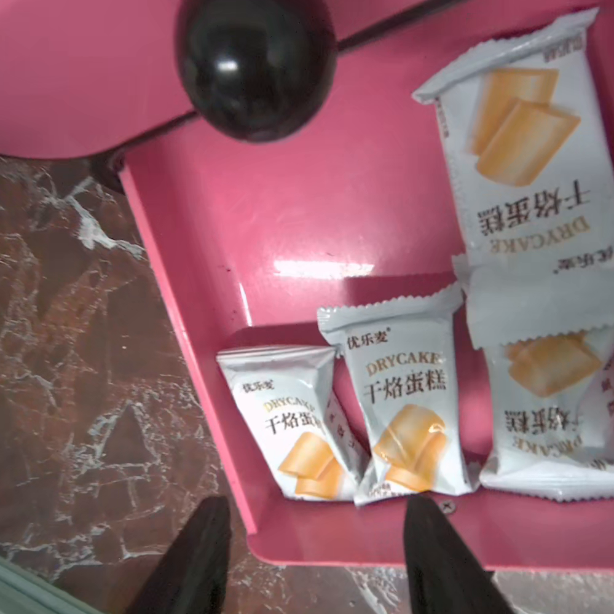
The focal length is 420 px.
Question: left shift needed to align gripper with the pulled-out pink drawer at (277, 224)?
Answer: Yes

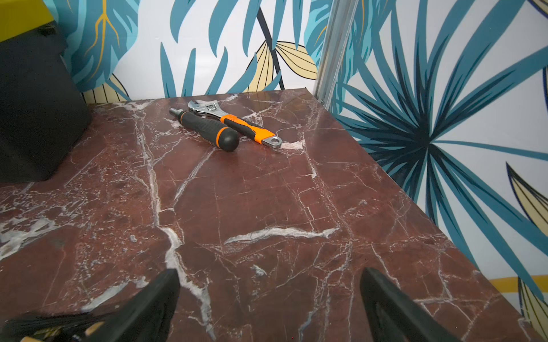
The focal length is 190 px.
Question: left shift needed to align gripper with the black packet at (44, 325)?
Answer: Yes

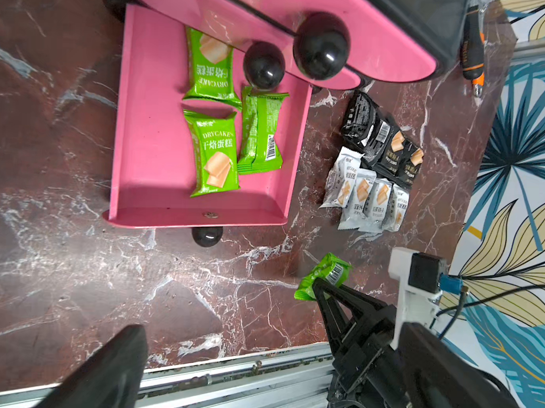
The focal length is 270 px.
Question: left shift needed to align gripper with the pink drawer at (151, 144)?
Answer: Yes

